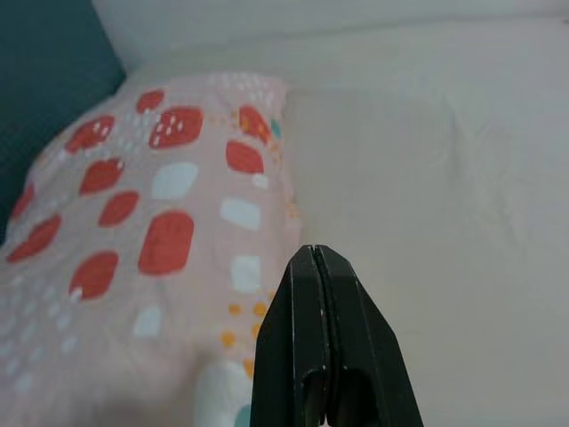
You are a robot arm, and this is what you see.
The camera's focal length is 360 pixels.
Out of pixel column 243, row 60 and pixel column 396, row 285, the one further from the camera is pixel column 243, row 60.
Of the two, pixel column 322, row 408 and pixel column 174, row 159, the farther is pixel column 174, row 159.
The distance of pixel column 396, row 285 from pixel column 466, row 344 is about 8.8 cm.
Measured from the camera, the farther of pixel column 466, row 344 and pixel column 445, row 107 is pixel column 445, row 107.
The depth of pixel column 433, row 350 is 35.5 cm.
